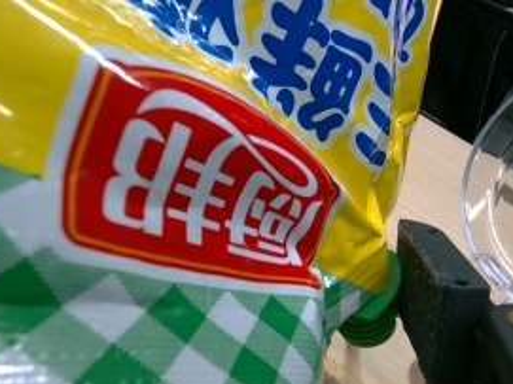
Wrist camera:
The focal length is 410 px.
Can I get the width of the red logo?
Around 2.6 cm
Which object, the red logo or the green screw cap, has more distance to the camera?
The green screw cap
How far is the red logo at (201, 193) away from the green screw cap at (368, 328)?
Around 5.8 cm
